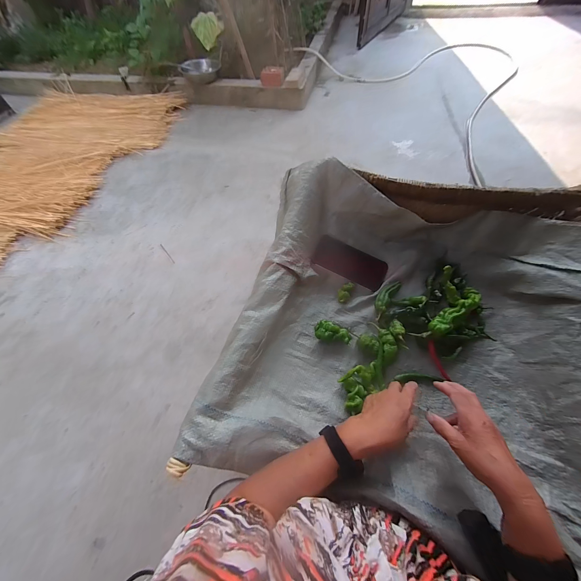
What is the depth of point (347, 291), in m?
0.570
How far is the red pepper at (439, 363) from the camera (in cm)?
50.0
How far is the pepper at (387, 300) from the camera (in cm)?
56.5
